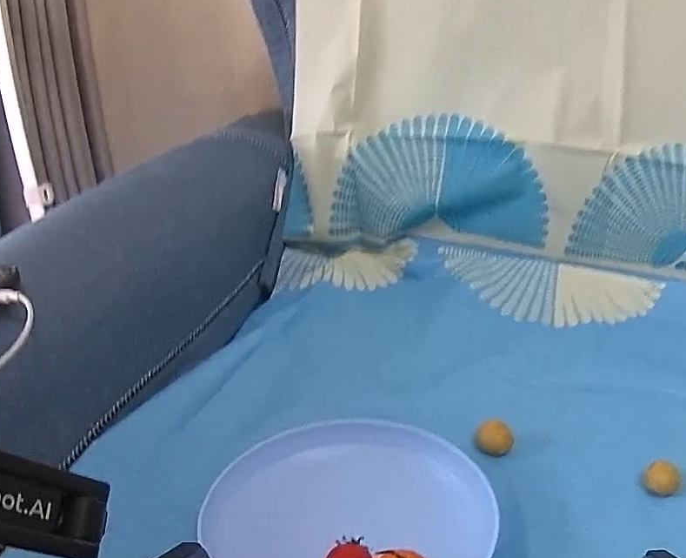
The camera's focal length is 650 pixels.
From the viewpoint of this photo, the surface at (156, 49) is 1.055 m away.
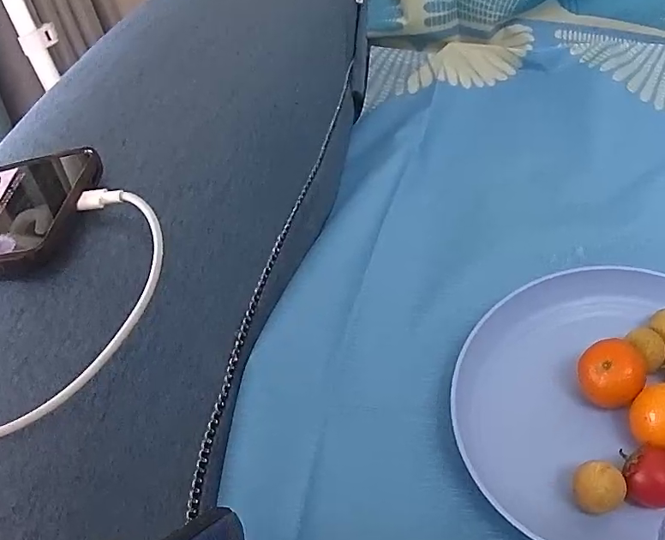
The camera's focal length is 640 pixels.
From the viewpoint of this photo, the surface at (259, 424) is 0.337 m away.
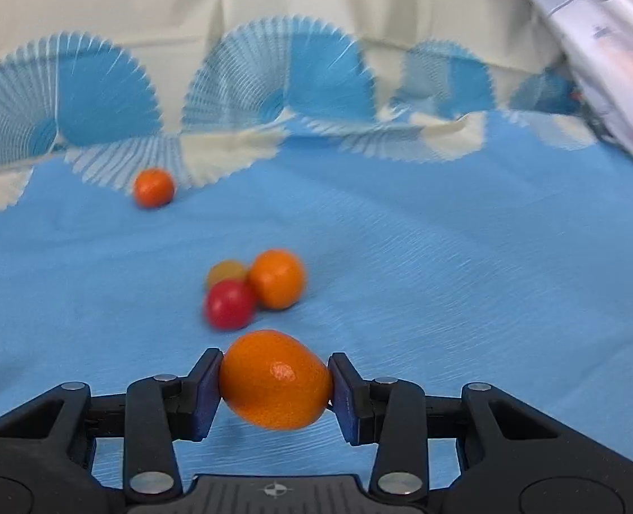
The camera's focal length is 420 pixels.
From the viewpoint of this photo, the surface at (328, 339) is 0.238 m away.
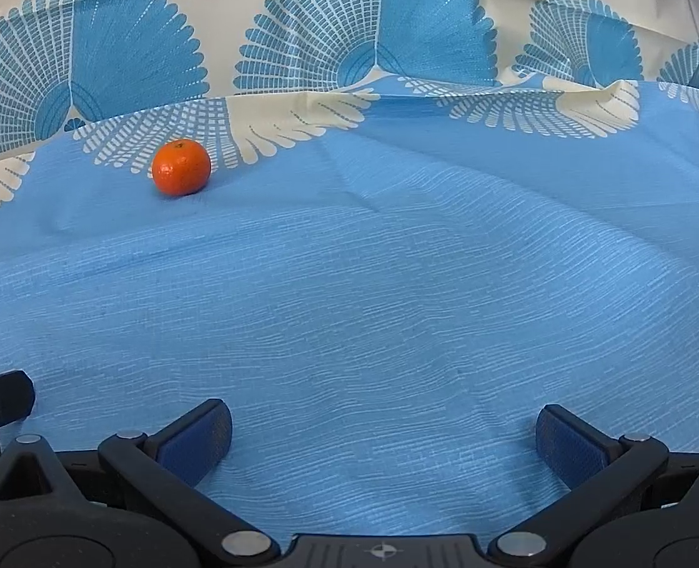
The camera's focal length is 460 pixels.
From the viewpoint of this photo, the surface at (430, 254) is 0.209 m away.
